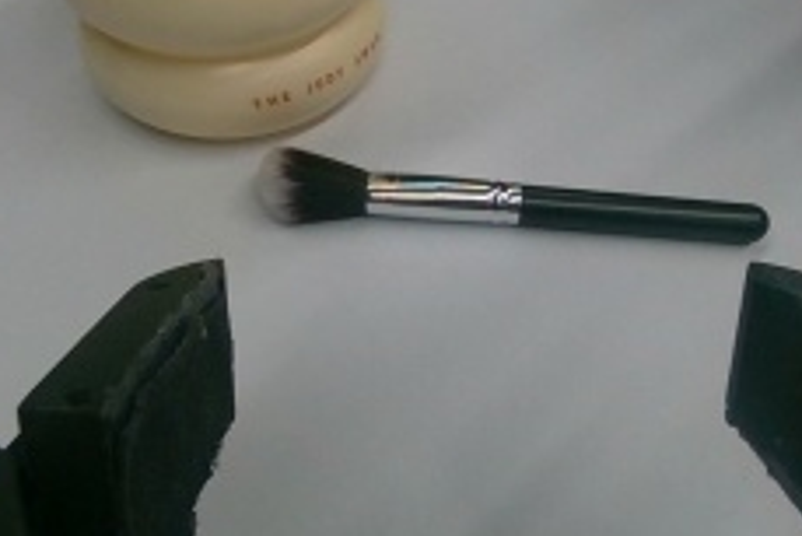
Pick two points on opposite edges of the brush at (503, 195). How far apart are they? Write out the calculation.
True span ~ 14.9 cm
Opposite edges: (260, 184), (760, 208)
Span in the image = sqrt((760 - 260)**2 + (208 - 184)**2) = 501 px
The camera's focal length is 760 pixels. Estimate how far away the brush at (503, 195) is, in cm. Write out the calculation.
Distance = focal length * true span / span in the image = 760 * 14.9 / 501 = 22.6 cm
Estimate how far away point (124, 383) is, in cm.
6.9
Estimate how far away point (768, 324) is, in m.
0.094
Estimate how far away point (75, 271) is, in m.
0.218
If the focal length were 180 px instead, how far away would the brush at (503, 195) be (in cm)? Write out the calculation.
Distance = focal length * true span / span in the image = 180 * 14.9 / 501 = 5.4 cm
